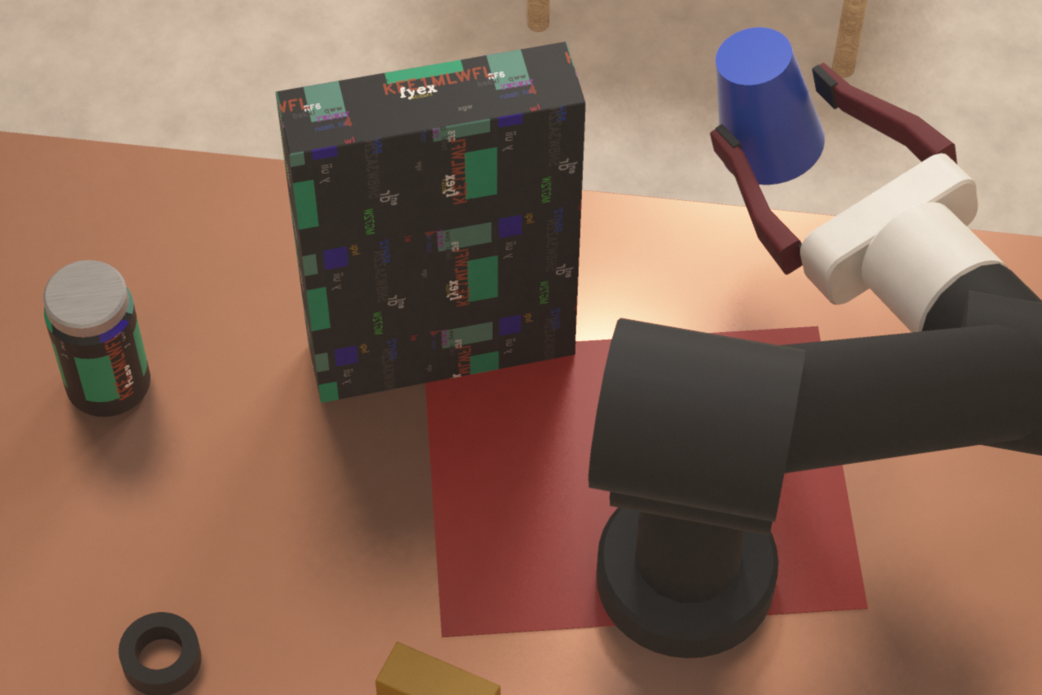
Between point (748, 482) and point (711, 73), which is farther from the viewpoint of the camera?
point (711, 73)

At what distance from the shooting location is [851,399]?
1.31 meters

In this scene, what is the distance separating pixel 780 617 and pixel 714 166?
1240mm

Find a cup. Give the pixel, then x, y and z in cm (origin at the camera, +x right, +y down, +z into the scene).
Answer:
(768, 105), at (16.9, -16.6, 161.1)

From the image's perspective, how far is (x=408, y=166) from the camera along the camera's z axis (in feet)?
4.96

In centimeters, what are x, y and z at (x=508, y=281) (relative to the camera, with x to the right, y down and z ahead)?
(-0.9, -4.6, 164.5)

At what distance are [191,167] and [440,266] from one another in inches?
12.50

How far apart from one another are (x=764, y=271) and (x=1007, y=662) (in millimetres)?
358

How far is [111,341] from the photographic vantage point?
5.365ft

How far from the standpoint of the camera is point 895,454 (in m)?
1.36

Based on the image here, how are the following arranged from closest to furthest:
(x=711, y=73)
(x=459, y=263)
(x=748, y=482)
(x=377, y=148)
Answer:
(x=748, y=482), (x=377, y=148), (x=459, y=263), (x=711, y=73)

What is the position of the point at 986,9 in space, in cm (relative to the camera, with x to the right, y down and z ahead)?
(58.0, -42.2, 293.7)

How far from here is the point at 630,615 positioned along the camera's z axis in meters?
1.59

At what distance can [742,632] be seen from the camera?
159.8 cm

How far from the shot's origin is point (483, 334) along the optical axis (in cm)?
169.4

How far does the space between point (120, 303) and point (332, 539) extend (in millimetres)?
222

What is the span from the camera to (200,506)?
1.67 metres

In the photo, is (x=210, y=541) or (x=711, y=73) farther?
(x=711, y=73)
